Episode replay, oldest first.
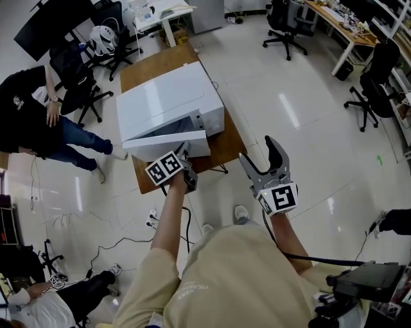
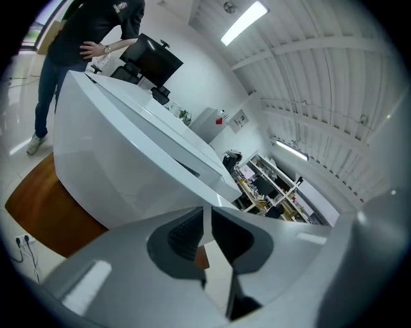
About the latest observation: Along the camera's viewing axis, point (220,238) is nine centimetres out.
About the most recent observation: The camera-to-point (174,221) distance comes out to seven centimetres.
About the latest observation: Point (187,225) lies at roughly eight centimetres from the camera.
